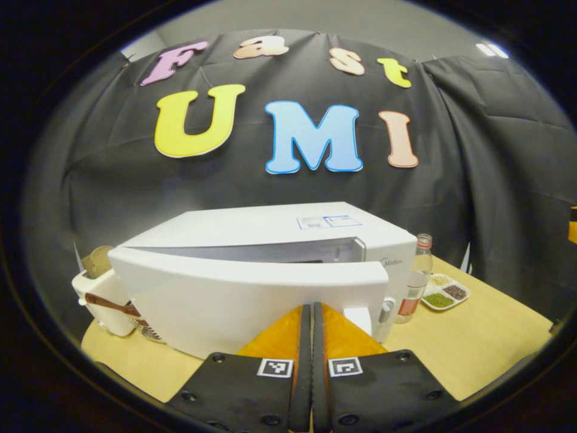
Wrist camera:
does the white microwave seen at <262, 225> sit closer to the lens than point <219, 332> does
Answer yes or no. No.
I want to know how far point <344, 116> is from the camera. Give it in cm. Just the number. 64.5
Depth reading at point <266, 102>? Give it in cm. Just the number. 59.6
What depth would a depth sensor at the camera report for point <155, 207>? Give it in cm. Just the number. 59.2
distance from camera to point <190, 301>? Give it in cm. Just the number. 14.5
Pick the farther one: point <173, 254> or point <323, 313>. point <173, 254>
